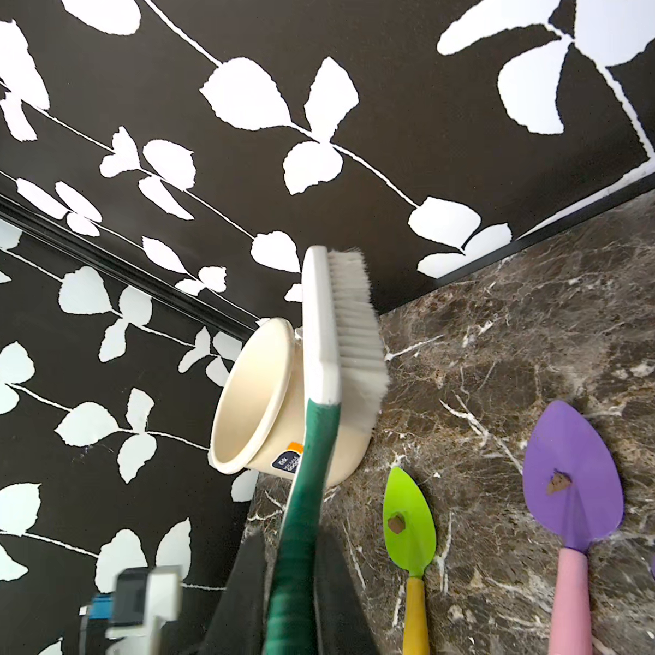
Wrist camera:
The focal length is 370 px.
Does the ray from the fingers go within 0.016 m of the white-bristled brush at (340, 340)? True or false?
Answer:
false
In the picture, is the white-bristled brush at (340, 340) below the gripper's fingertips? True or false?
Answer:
False.
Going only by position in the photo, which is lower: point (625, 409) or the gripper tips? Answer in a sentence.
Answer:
The gripper tips are lower in the photo.
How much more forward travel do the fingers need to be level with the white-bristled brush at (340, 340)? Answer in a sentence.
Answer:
For the fingertips to be even with the white-bristled brush at (340, 340), the arm must advance 5.2 cm.
